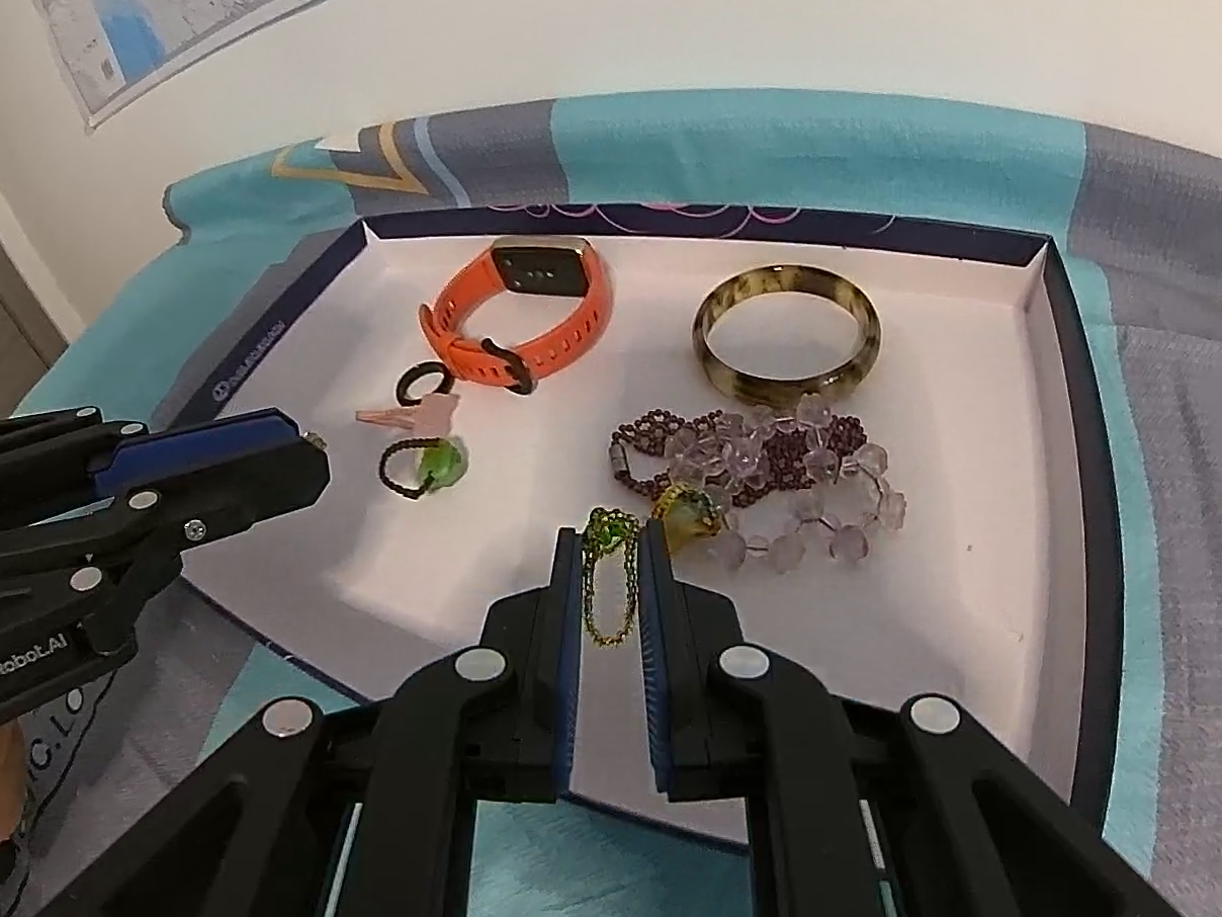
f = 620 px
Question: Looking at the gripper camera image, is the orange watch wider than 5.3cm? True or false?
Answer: True.

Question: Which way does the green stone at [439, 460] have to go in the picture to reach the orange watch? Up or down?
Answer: up

